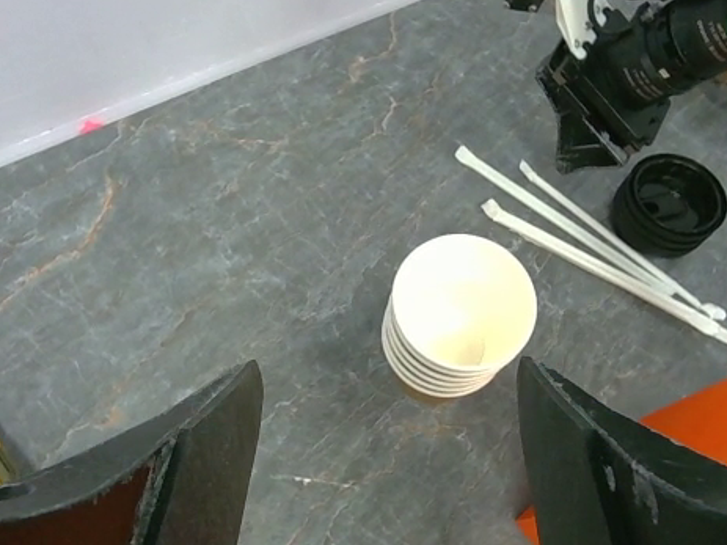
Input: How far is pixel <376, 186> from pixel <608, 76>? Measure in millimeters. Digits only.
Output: 233
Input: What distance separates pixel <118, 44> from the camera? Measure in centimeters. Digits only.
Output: 55.9
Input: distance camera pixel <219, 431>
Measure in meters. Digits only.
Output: 0.115
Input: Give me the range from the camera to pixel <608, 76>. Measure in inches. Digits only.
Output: 16.7
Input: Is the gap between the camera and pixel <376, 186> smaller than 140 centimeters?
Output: Yes.
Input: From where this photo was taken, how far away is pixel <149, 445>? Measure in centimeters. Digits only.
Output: 9.4
